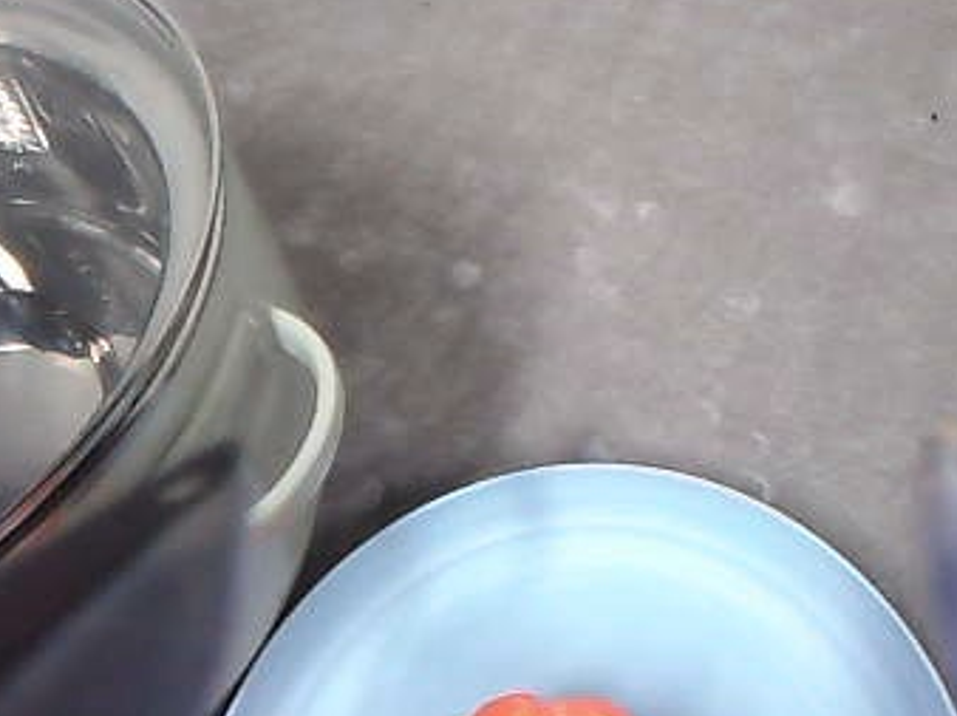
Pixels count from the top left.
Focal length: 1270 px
- I need the offset from my fingertips to the plate @ (765,660) along my own left/right, up/down and forward/back axes.
- Right by 5.1 cm, then down by 17.4 cm, then forward by 17.9 cm
